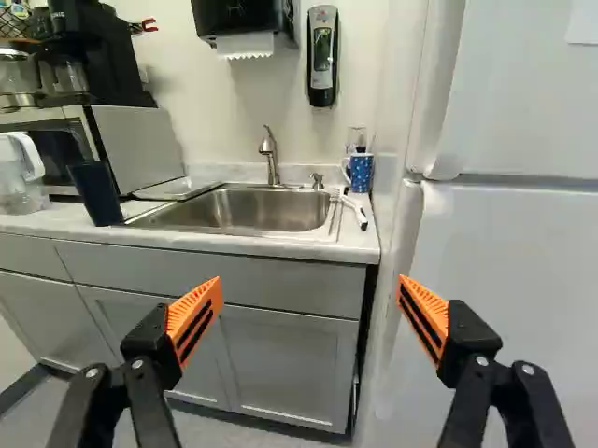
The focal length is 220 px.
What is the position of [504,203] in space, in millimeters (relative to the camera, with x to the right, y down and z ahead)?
(234, -38, 265)

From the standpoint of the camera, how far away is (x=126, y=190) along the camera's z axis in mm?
829

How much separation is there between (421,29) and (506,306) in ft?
1.230

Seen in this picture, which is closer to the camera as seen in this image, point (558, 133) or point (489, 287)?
point (558, 133)

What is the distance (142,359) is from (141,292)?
2.250 feet

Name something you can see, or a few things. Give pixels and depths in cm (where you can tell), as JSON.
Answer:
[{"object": "flat tray", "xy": [177, 189]}, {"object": "tall dark cup", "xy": [96, 194], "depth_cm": 59.2}, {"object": "blue patterned cup", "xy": [360, 172], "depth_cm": 82.0}, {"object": "steel sink", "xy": [251, 210], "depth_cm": 100.0}]

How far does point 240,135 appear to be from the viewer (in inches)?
40.88

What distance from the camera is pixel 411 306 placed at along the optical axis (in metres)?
0.157

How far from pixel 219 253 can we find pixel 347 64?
2.704 feet

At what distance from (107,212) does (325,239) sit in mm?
618

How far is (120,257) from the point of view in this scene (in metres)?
0.609

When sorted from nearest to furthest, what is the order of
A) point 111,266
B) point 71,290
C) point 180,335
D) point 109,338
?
point 180,335, point 111,266, point 71,290, point 109,338

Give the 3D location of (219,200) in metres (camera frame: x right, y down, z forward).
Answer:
(-0.397, -0.157, 0.988)

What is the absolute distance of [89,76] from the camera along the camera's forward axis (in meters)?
0.765

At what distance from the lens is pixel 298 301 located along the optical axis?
0.571 m

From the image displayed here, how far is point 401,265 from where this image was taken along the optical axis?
316 millimetres

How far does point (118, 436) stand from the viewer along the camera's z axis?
82.8cm

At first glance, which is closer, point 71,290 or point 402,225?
point 402,225
